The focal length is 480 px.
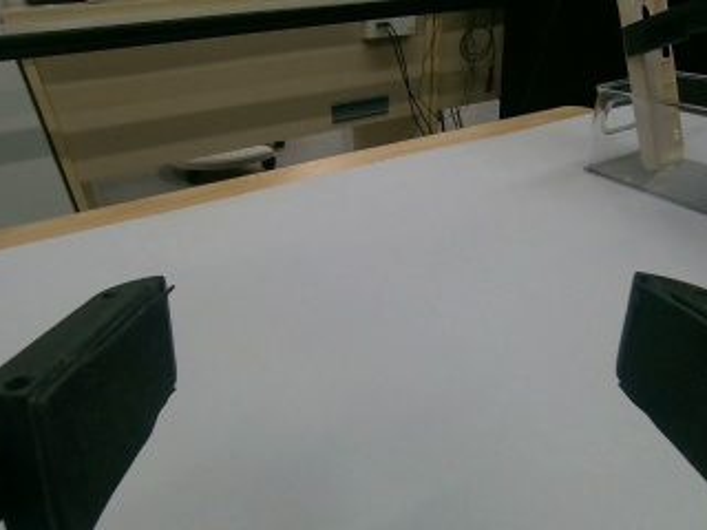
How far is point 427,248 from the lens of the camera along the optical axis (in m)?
0.33

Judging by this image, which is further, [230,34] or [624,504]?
[230,34]

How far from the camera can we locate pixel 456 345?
24.7 centimetres

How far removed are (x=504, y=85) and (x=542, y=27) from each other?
20.7cm

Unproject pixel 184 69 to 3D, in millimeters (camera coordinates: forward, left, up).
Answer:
(1285, 458, 529)

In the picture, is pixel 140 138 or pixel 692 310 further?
pixel 140 138

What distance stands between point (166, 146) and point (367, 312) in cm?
127.2

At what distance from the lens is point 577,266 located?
304mm

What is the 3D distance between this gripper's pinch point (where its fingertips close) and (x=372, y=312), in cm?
16.0

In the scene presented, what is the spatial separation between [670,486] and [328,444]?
0.13m

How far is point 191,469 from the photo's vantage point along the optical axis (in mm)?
191

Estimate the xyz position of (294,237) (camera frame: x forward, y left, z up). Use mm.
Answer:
(355, 44, 20)

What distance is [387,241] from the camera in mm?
342

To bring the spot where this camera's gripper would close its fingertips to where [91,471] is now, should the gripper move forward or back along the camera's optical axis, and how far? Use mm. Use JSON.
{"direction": "back", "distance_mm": 49}

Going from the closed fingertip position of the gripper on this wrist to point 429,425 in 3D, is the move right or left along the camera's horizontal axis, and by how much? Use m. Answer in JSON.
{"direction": "right", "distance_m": 0.025}

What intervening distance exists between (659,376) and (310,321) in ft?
0.65

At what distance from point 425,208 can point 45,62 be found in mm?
1186

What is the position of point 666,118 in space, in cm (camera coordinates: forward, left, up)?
(36.7, -23.8, 11.2)

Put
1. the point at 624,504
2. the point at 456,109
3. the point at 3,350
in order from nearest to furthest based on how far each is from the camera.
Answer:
the point at 624,504
the point at 3,350
the point at 456,109

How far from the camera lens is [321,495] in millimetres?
179

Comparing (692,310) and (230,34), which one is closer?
(692,310)

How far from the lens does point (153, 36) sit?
945 millimetres

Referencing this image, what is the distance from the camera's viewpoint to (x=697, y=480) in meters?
0.18

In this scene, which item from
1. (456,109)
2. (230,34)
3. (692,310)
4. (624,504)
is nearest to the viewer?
(692,310)

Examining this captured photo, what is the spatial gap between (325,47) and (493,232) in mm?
1266

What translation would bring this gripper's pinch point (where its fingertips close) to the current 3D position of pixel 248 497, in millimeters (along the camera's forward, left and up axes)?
(66, 47, -80)

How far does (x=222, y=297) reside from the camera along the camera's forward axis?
0.29 metres
